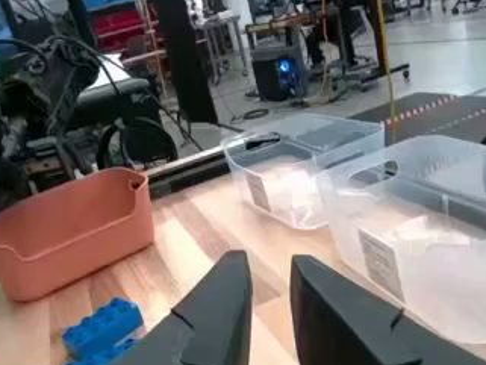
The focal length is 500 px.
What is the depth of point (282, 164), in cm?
70.9
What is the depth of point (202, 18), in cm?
480.5
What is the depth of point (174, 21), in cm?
409.0
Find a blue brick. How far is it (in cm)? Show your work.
Pixel: (114, 321)
Endpoints: (68, 352), (137, 307)
Apparent span = sqrt((137 - 68)**2 + (352 - 307)**2) = 82 px
Real span ~ 6.7 cm
Distance from the camera = focal length * real span / apparent span = 500 * 6.7 / 82 = 40.9 cm
